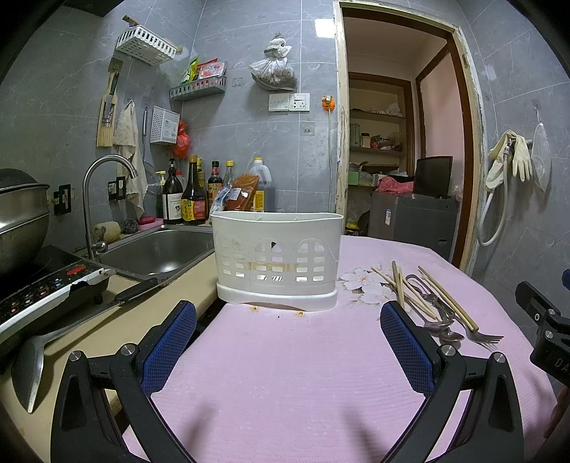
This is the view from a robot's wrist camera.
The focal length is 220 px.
<question>In the real world, how wide is the white perforated utensil holder at x=277, y=260? Round it. Use a full sentence.</question>
<answer>For the white perforated utensil holder at x=277, y=260, the width is 0.18 metres.</answer>
<question>Distance from the steel sink at x=157, y=249 to the pink cloth at x=285, y=356? Round it. Use a full sentence.</question>
<answer>The 3D distance between the pink cloth at x=285, y=356 and the steel sink at x=157, y=249 comes to 0.67 metres.</answer>
<question>Compute the depth of the steel sink at x=157, y=249 in camera coordinates. Round it. Use a full sentence.</question>
<answer>From where the picture was taken, the steel sink at x=157, y=249 is about 0.68 metres away.</answer>
